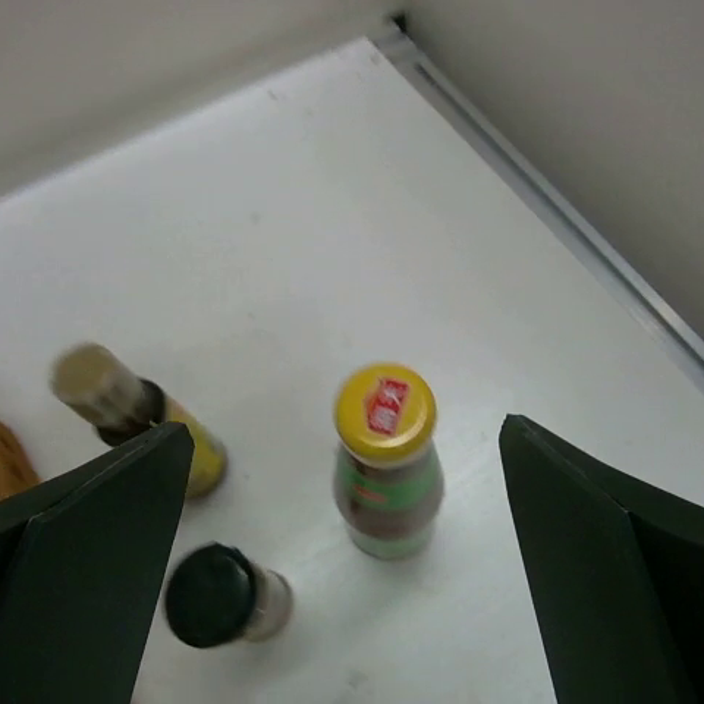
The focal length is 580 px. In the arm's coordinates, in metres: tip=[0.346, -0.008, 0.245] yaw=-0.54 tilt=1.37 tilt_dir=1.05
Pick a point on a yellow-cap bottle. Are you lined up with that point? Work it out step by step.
Yellow-cap bottle: pixel (387, 458)
Spot straight below the gripper: (375, 521)
Offset right in the image ≈ 0.009 m
Offset up in the image ≈ 0.005 m
Image right, in the arm's axes = (cos(yaw), sin(yaw)) = (cos(-0.54), sin(-0.54)) = (0.858, -0.514)
Image up, in the arm's axes = (-sin(yaw), cos(yaw)) = (0.514, 0.858)
Move = offset right × image right + offset up × image up = 0.009 × (0.858, -0.514) + 0.005 × (0.514, 0.858) = (0.010, 0.000) m
Target = tip + move = (0.346, -0.008) + (0.010, 0.000) = (0.356, -0.008) m
Length of the move = √(0.010² + 0.000²) = 0.010 m
Lined up (within 0.02 m)? 0.010 < 0.02, so yes
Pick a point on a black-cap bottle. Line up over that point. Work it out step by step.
Black-cap bottle: pixel (222, 594)
Spot straight below the gripper: (375, 521)
Offset right in the image ≈ -0.067 m
Offset up in the image ≈ -0.026 m
Image right, in the arm's axes = (cos(yaw), sin(yaw)) = (cos(-0.54), sin(-0.54)) = (0.858, -0.514)
Image up, in the arm's axes = (-sin(yaw), cos(yaw)) = (0.514, 0.858)
Move = offset right × image right + offset up × image up = -0.067 × (0.858, -0.514) + (-0.026) × (0.514, 0.858) = (-0.071, 0.012) m
Target = tip + move = (0.346, -0.008) + (-0.071, 0.012) = (0.275, 0.004) m
Length of the move = √((-0.071)² + 0.012²) = 0.072 m
Lined up before moving (within 0.02 m)? 0.072 ≥ 0.02, so no
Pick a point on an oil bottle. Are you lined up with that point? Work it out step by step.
Oil bottle: pixel (134, 411)
Spot straight below the gripper: (375, 521)
Offset right in the image ≈ -0.107 m
Offset up in the image ≈ 0.049 m
Image right, in the arm's axes = (cos(yaw), sin(yaw)) = (cos(-0.54), sin(-0.54)) = (0.858, -0.514)
Image up, in the arm's axes = (-sin(yaw), cos(yaw)) = (0.514, 0.858)
Move = offset right × image right + offset up × image up = -0.107 × (0.858, -0.514) + 0.049 × (0.514, 0.858) = (-0.067, 0.097) m
Target = tip + move = (0.346, -0.008) + (-0.067, 0.097) = (0.279, 0.089) m
Length of the move = √((-0.067)² + 0.097²) = 0.118 m
Lined up (within 0.02 m)? 0.118 ≥ 0.02, so no
